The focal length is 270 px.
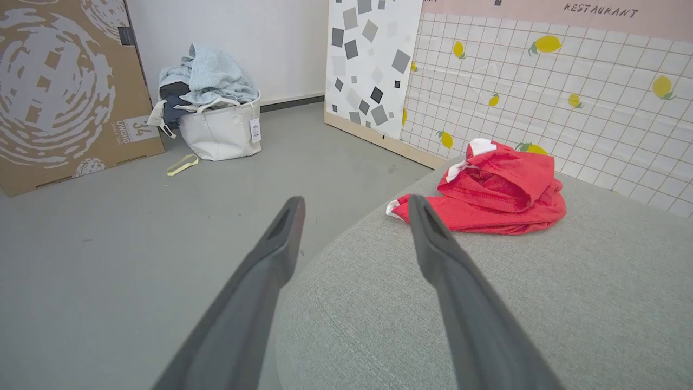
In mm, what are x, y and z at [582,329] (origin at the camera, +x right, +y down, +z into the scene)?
(216, 131, 227)

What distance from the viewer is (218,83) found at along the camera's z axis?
107.5 centimetres

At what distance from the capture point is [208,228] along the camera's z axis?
87.2 cm

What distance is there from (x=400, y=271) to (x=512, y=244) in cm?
14.8

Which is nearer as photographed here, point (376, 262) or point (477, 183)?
point (376, 262)

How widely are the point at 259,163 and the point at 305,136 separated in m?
0.39

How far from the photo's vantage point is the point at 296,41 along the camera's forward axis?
1718 mm

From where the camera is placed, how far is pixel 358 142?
1.51 meters

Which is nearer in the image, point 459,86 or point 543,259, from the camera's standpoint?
point 543,259

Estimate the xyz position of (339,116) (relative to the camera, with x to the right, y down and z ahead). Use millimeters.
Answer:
(-29, -405, 1572)

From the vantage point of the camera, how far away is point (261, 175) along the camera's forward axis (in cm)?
116.4

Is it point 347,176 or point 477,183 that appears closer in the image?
point 477,183

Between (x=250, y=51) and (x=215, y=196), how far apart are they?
99.2 centimetres

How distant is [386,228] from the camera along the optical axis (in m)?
0.35

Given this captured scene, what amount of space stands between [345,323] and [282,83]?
1809 millimetres

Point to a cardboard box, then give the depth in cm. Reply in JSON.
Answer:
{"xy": [59, 92], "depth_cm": 91.6}

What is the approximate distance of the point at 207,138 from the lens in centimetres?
117.0

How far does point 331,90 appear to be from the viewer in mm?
1528
